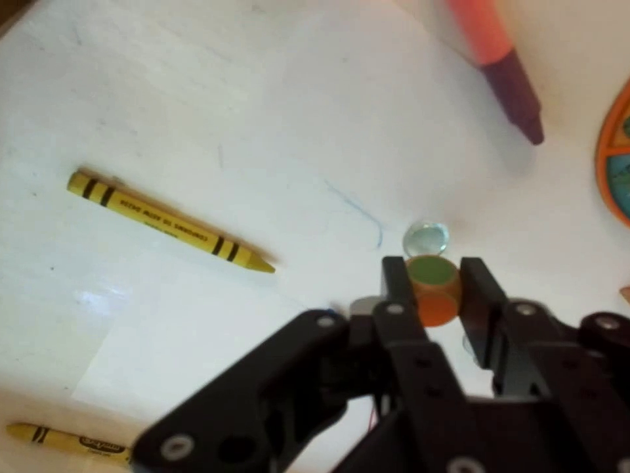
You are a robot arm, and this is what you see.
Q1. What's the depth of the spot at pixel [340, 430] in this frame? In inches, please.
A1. ~12.5 inches.

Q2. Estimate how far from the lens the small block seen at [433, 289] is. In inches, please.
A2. ~6.0 inches.

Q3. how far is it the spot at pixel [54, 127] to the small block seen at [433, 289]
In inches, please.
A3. ~5.7 inches.

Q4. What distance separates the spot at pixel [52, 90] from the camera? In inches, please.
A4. ~6.6 inches.

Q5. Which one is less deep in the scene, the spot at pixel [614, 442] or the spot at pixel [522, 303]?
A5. The spot at pixel [614, 442].

